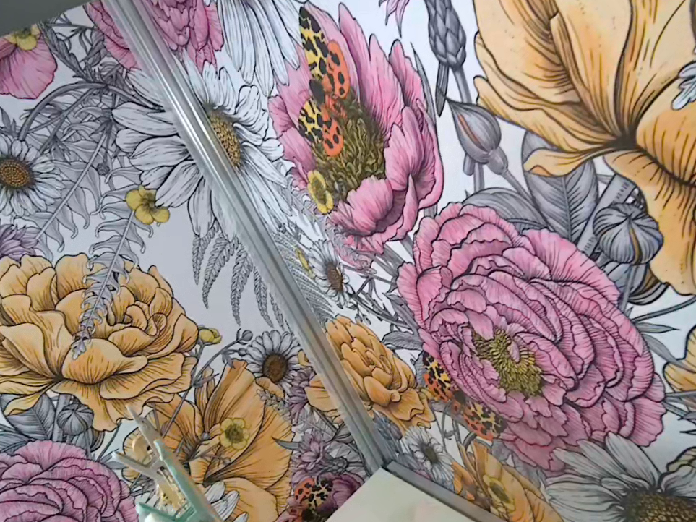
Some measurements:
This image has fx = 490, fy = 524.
[request] Can you tell how far the surface at (688, 74) is from the camera?
(A) 19.1 cm (B) 30.5 cm
[reply] B
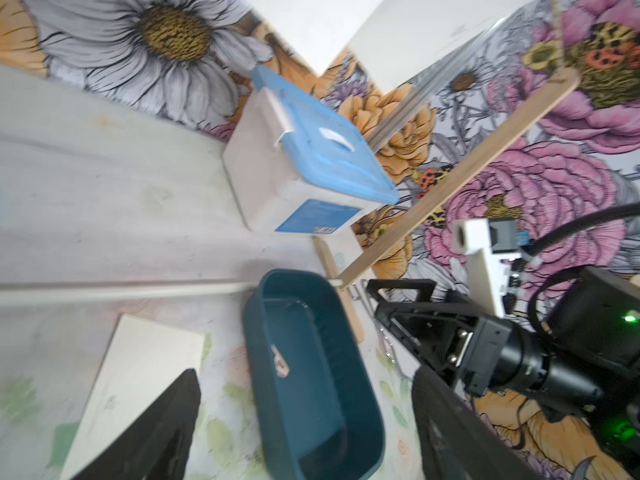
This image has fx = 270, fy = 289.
[request] Can you tell how far the surface at (251, 274) is from the camera?
(A) 67.8 cm (B) 44.0 cm
[reply] B
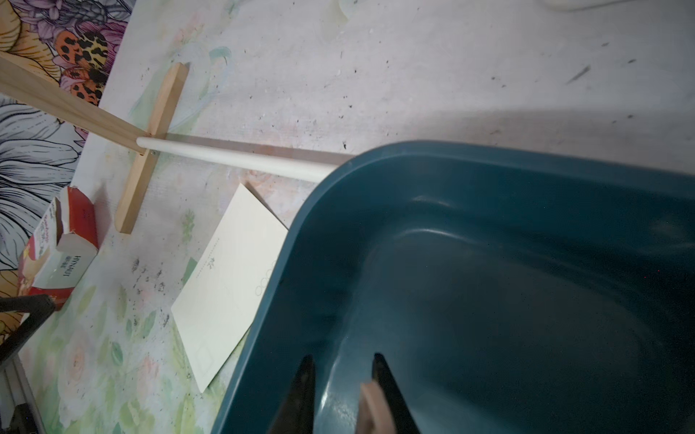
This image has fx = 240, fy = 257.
[request] Can you tell how far the surface at (616, 186) is from the camera?
(A) 6.2 cm (B) 3.4 cm
[reply] A
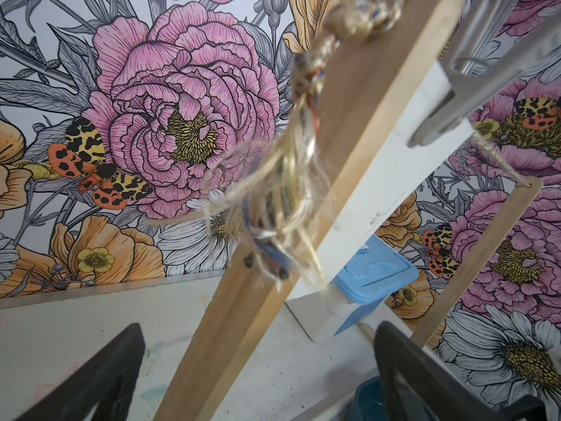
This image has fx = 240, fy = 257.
[request] Can you tell how far the surface at (181, 155) is from the camera?
(A) 41.6 cm (B) 84.6 cm
[reply] A
